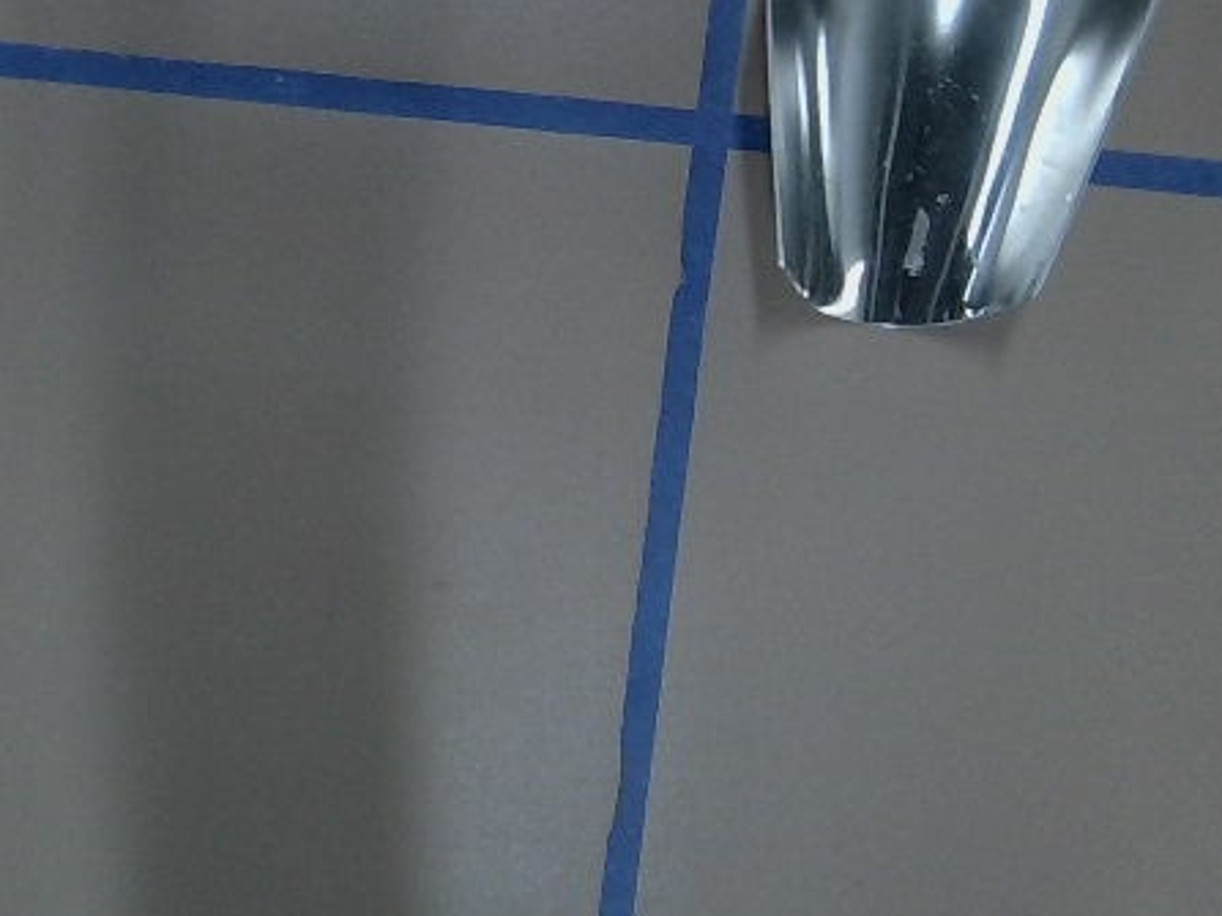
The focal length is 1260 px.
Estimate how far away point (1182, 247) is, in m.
0.35
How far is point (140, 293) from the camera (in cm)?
36.9
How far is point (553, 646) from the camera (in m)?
0.37
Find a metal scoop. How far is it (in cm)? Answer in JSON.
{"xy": [963, 34], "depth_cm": 31.5}
